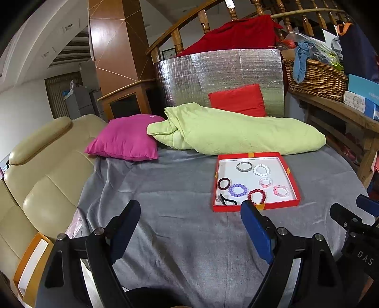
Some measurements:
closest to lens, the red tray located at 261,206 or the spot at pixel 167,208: the red tray located at 261,206
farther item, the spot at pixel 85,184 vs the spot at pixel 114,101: the spot at pixel 114,101
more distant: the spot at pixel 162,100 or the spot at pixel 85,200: the spot at pixel 162,100
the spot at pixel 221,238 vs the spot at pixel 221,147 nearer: the spot at pixel 221,238
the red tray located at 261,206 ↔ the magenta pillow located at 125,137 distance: 66.4 cm
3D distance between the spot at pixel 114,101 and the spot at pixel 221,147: 93.7 cm
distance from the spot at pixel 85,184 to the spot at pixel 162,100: 90.5 cm
